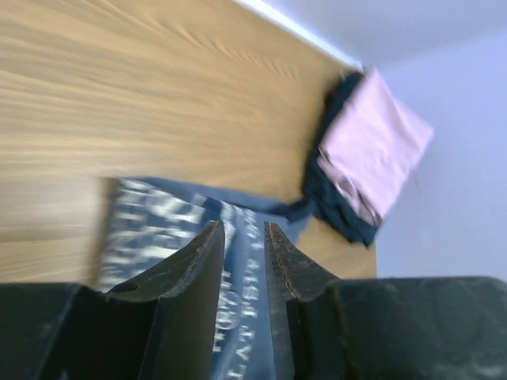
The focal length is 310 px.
Identify whether the cloth at (372, 146) is left or right of the gripper in the image. Tell me briefly.
Relative to the end effector, the cloth at (372, 146) falls on the right.
How far forward of the tool tip is the cloth at (372, 146), along the tool axis (m)? Tell me briefly.
The gripper's remaining advance to be level with the cloth at (372, 146) is 0.283 m.
